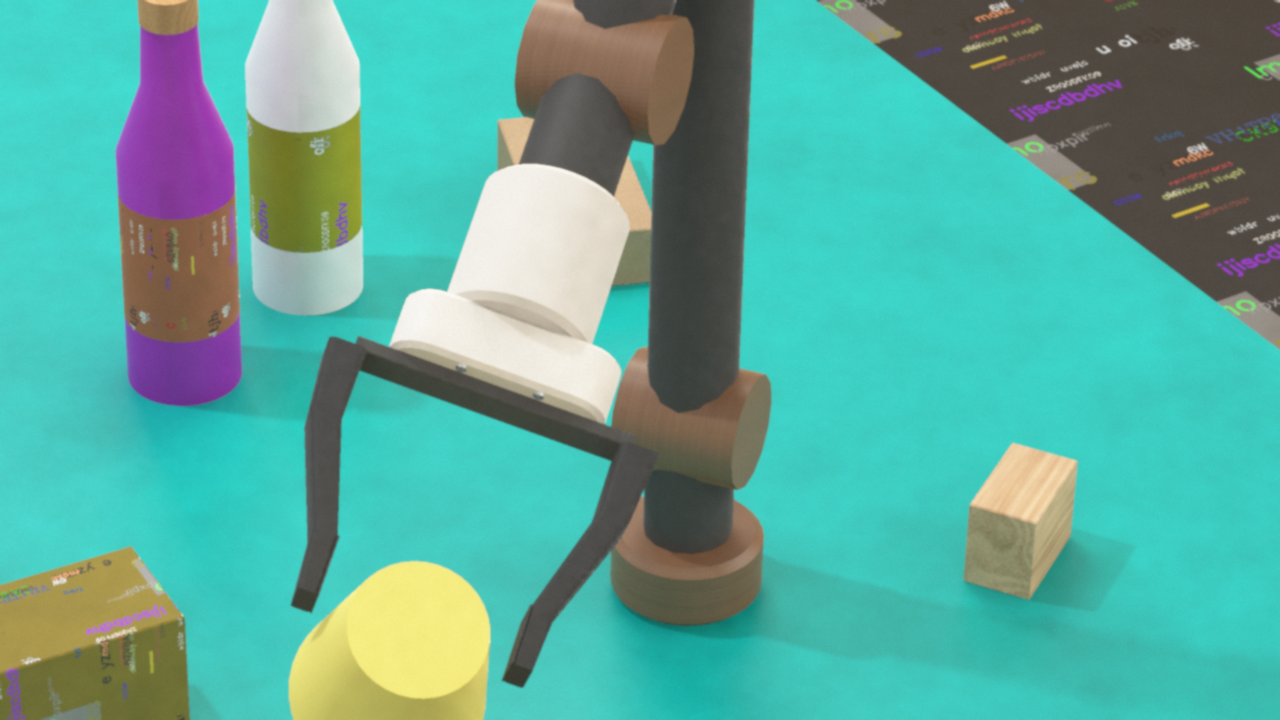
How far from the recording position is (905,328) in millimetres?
2312

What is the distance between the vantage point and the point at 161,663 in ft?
6.495

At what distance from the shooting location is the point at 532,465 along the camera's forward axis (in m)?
2.200

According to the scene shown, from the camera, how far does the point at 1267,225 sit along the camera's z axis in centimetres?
372.8

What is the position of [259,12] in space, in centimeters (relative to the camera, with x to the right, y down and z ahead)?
(-22.9, -20.9, 258.1)

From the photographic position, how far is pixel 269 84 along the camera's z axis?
2235mm

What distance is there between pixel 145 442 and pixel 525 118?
0.333m

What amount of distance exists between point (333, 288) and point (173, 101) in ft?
0.635

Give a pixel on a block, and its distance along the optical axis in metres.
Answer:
[1020, 521], 2.091 metres

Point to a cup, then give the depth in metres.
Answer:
(397, 651), 1.696 metres

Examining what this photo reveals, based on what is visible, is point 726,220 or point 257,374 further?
point 257,374

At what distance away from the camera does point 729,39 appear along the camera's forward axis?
1.923 meters

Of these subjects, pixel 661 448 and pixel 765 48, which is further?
pixel 765 48

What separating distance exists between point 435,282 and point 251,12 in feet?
1.041

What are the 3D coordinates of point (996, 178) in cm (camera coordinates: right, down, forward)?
(20.3, -10.3, 244.1)

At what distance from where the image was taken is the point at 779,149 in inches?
96.95

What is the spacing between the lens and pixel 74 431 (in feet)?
7.270

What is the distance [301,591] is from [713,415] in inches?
13.84

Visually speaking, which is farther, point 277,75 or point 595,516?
point 277,75
